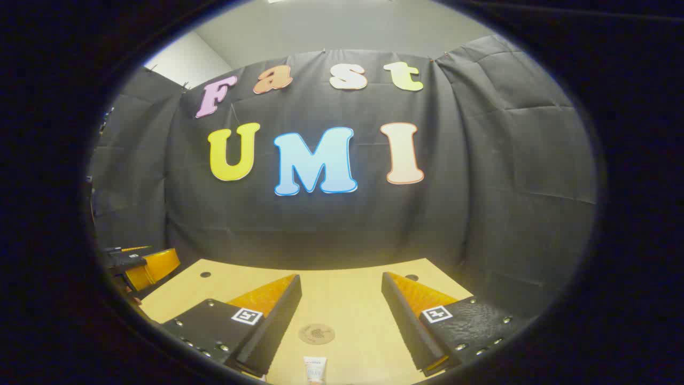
Question: What's the depth of the creased black cloth wall @ (481, 187) in this frame?
Options: 2039 millimetres | 597 millimetres | 323 millimetres | 1103 millimetres
Answer: 597 millimetres

Question: What distance separates point (277, 106) from the camera?
Options: 594 millimetres | 1190 millimetres
Answer: 594 millimetres

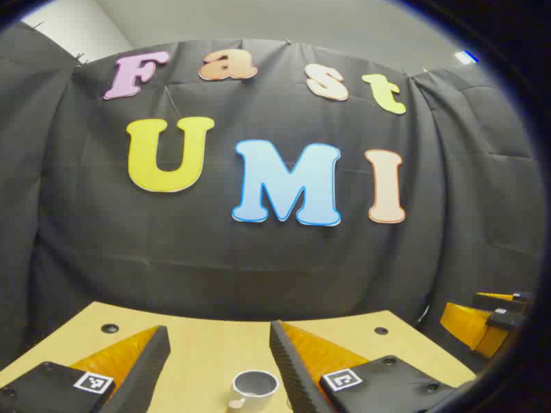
Question: What's the depth of point (39, 151) in this frame?
Options: 570 millimetres | 860 millimetres | 378 millimetres
Answer: 570 millimetres

Question: What distance separates the pale wooden desktop @ (199, 359) from the camera?
Options: 791 millimetres | 1652 millimetres | 379 millimetres | 3450 millimetres
Answer: 379 millimetres

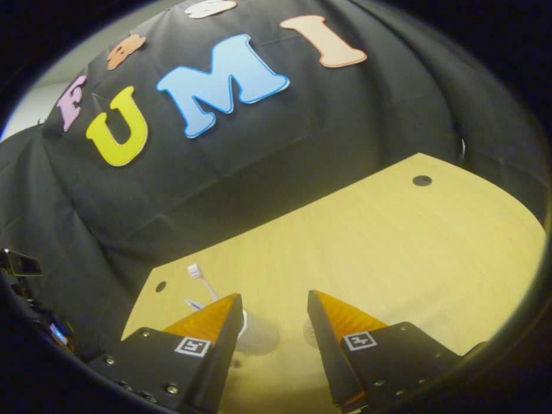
Question: What's the depth of the cup @ (259, 337) in this frame?
Options: 377 millimetres | 200 millimetres
Answer: 200 millimetres

Question: What distance separates point (185, 204) from the camera?
Options: 575 millimetres | 979 millimetres
Answer: 575 millimetres

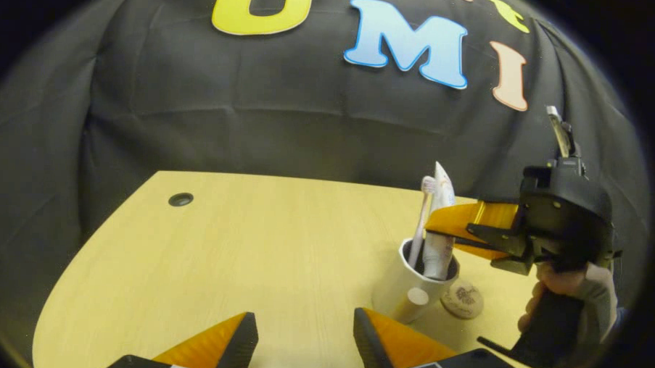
Question: What's the depth of point (376, 337) in this frame?
Options: 100 millimetres | 67 millimetres
Answer: 100 millimetres

Question: What distance separates point (453, 125) from the camera?
Options: 832 millimetres | 1668 millimetres | 415 millimetres
Answer: 832 millimetres

